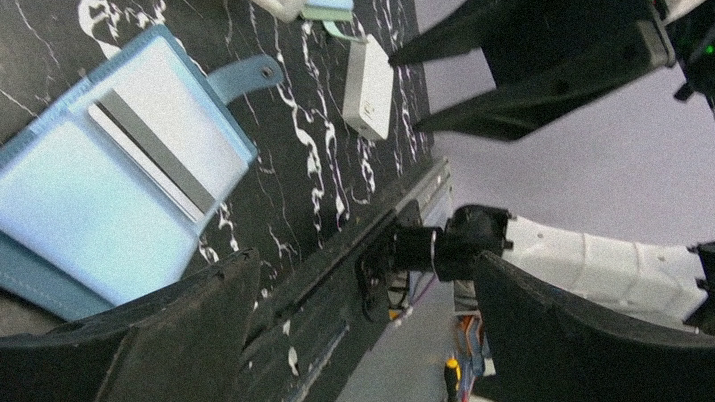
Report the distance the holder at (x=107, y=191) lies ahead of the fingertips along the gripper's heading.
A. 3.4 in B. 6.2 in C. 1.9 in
C.
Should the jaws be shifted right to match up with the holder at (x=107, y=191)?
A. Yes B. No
B.
